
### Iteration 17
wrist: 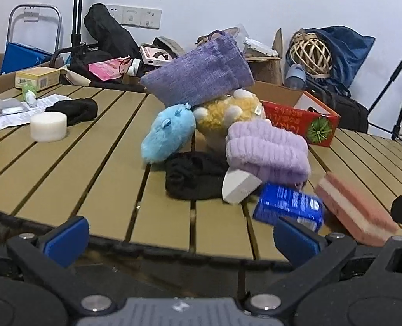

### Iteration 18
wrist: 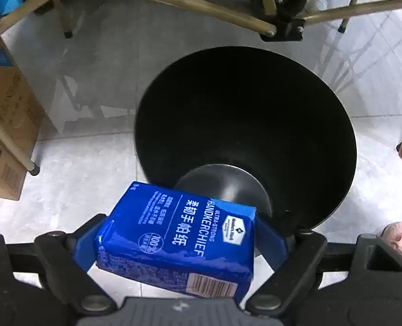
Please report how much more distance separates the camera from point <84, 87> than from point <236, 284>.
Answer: roughly 513 mm
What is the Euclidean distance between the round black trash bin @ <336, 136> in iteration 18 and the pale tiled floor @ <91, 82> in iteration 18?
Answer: roughly 557 mm
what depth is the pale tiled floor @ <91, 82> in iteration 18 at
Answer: roughly 635 mm
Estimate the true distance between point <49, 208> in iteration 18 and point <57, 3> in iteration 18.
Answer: roughly 516 mm
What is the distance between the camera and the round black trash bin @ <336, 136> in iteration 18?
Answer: roughly 293 mm
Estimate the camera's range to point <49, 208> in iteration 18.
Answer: roughly 496 mm
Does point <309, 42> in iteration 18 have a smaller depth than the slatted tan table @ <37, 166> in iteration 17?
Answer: no
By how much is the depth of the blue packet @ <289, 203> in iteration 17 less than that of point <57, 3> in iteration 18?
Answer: 294 mm
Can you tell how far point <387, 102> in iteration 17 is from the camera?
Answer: roughly 1325 mm
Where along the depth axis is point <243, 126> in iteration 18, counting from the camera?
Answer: roughly 434 mm
